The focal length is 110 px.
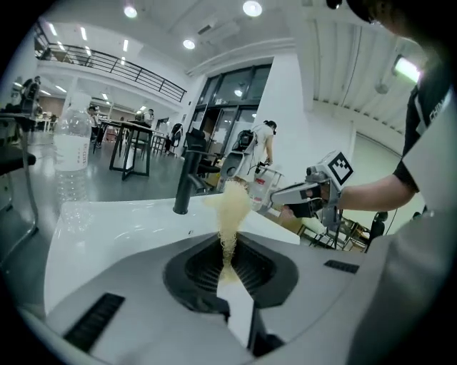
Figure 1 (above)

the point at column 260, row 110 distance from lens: 2.45 m.
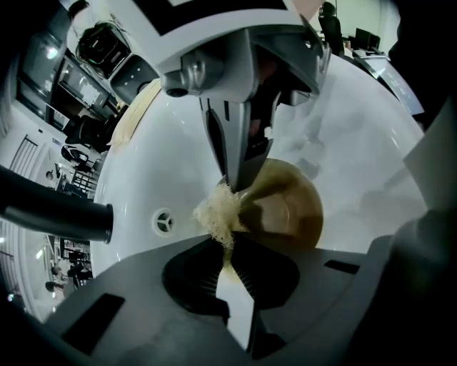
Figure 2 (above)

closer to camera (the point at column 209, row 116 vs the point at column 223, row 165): The point at column 209, row 116.
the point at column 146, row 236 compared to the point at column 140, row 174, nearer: The point at column 146, row 236.
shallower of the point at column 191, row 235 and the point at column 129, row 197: The point at column 129, row 197.
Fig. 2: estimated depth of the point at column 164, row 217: 0.09 m.
